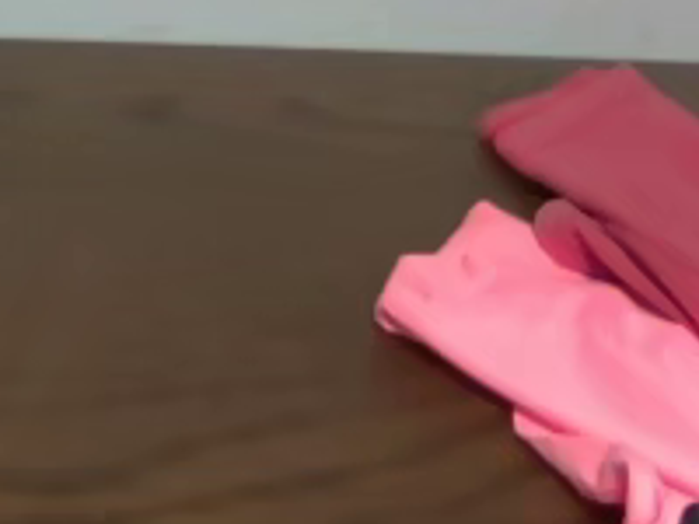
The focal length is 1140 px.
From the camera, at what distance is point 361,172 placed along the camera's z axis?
0.531 meters

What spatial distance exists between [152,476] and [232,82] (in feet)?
0.961

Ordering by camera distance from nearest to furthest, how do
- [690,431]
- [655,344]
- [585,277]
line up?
[690,431] < [655,344] < [585,277]

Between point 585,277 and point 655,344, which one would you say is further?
point 585,277

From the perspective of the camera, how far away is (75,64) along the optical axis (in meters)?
0.578

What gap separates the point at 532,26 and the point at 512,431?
0.339 meters

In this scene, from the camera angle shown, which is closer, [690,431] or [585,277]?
[690,431]

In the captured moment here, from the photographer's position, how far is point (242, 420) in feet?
1.224

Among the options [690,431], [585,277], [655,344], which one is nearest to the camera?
[690,431]

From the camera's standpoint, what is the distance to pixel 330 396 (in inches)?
15.47

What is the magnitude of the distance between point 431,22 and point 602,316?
0.275 metres

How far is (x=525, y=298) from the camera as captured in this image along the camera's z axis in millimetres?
432

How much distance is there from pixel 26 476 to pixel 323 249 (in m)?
0.177

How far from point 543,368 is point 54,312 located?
6.65 inches

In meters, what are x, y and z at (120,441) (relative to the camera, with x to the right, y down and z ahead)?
(-0.072, 0.056, 0.353)

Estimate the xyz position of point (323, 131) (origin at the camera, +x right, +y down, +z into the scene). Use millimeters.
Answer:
(-15, -64, 560)

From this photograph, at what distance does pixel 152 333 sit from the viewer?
1.312 feet

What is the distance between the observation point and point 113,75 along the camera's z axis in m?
0.573

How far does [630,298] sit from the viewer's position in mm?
456

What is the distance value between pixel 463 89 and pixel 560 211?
0.157 metres

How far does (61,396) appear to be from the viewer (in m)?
0.363

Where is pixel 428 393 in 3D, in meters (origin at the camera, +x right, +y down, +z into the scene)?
(0.024, 0.044, 0.406)
